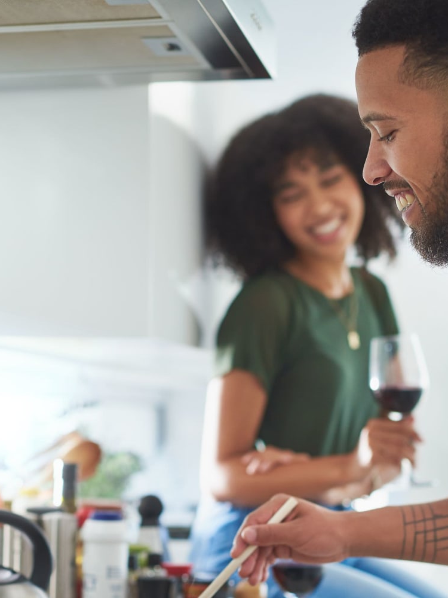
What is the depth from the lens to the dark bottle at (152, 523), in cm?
162.3
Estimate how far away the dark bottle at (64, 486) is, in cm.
161.4
